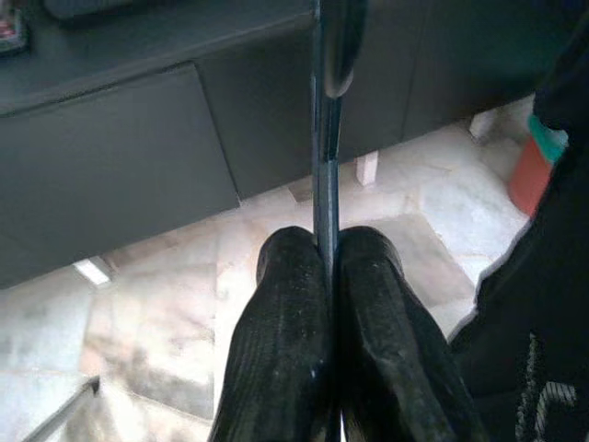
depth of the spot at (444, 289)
34.4 inches

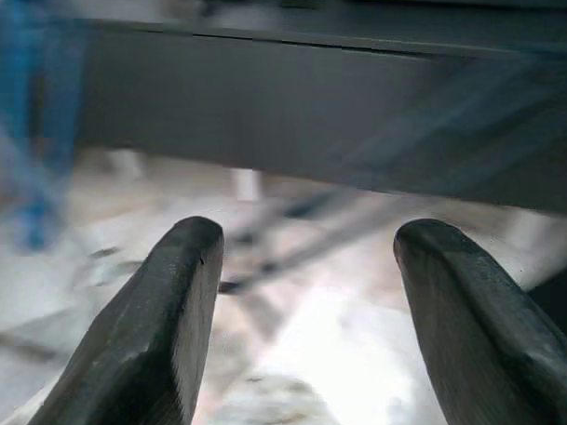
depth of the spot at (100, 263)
25.7 inches

